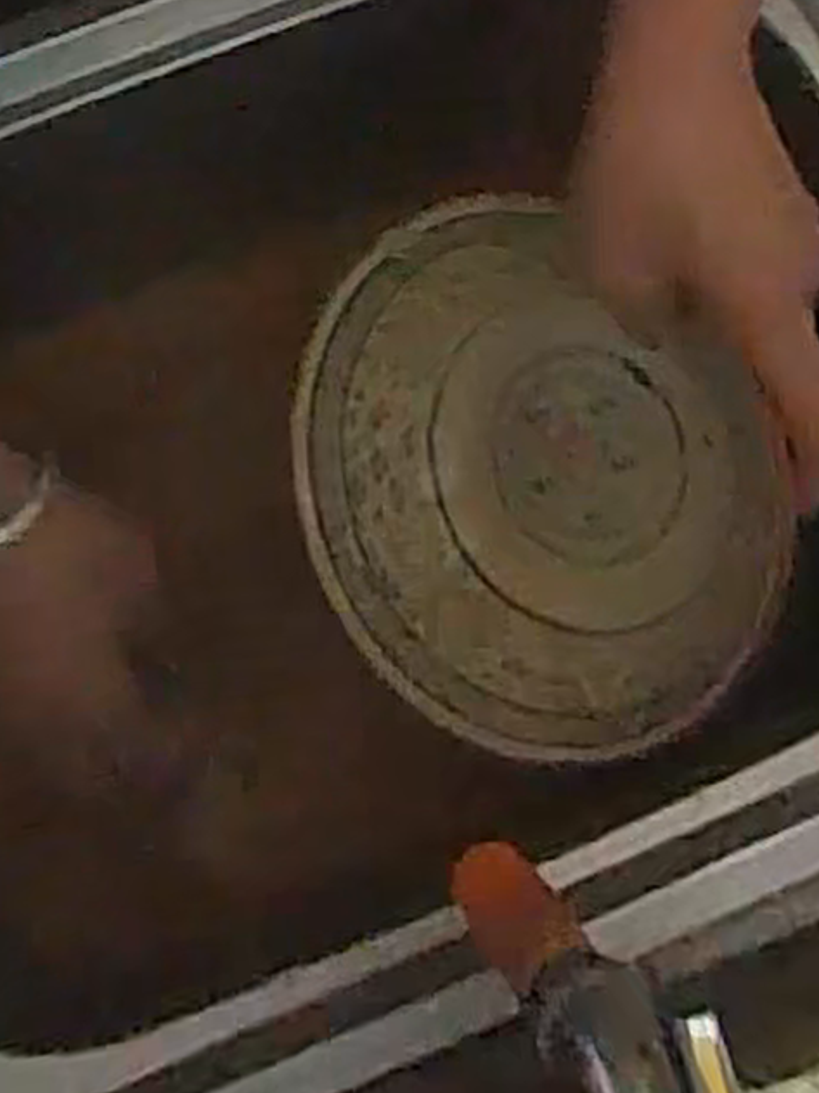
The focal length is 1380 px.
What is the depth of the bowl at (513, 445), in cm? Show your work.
Edge pixels: (545, 198), (545, 767)
Actual size ≈ 21.4 cm
Size in pixels = 767 − 198 = 569 px
Depth = focal length × actual size / size in pixels = 1380 × 21.4 / 569 = 51.9 cm
